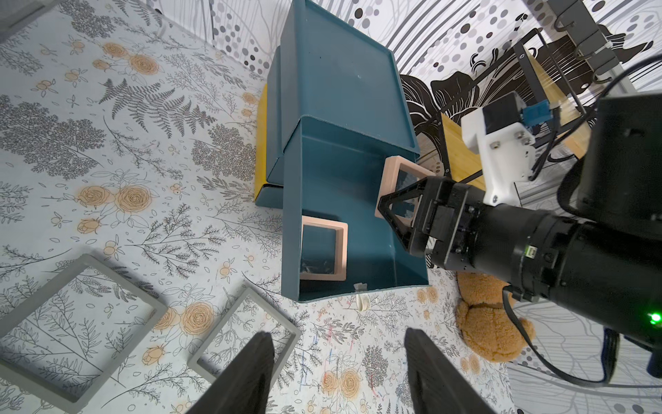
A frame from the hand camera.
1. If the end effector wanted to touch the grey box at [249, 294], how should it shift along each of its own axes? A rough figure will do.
Left 13 centimeters, then down 18 centimeters, then forward 19 centimeters.
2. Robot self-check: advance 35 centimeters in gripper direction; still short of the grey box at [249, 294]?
No.
